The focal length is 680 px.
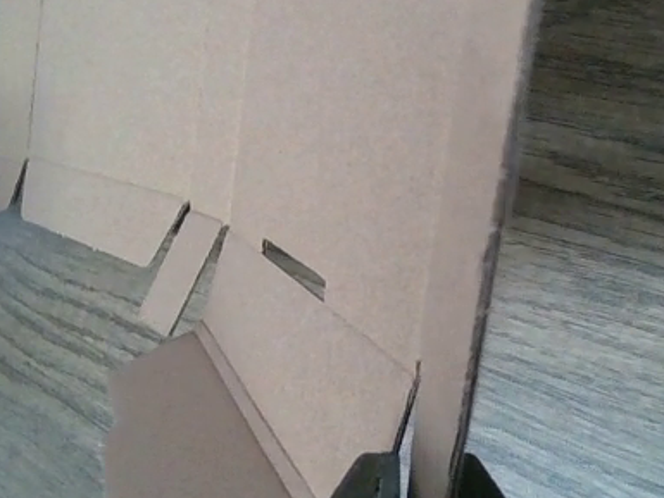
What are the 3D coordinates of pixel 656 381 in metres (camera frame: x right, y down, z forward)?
(0.084, 0.035, 0.166)

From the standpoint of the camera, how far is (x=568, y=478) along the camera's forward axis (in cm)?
17.8

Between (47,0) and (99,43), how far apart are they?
0.046 metres

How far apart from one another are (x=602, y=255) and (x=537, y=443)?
0.183 feet

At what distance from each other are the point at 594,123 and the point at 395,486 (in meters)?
0.135

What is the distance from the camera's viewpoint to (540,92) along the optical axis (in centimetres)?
18.8

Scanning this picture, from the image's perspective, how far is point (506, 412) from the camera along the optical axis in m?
0.189

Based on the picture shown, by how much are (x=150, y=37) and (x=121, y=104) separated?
0.031m

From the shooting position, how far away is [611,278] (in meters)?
0.174

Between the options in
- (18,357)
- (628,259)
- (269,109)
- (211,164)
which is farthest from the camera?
(18,357)

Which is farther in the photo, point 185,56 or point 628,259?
point 185,56

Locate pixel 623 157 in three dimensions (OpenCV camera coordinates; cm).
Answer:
(7.9, -2.5, 17.4)

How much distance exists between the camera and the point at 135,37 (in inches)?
11.58

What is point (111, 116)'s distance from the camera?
30.0 cm

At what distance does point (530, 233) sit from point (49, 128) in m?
0.235

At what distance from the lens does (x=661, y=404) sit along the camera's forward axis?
6.50 inches

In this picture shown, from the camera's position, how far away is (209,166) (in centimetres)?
26.4

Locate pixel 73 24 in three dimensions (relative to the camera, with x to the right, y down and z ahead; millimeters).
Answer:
(-116, -102, 318)

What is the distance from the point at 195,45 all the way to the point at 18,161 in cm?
12.0

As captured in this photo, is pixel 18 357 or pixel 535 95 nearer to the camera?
pixel 535 95

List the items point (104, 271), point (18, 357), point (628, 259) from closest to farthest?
point (628, 259) < point (104, 271) < point (18, 357)

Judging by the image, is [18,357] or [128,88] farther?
[18,357]

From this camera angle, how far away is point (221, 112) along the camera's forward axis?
0.261 meters
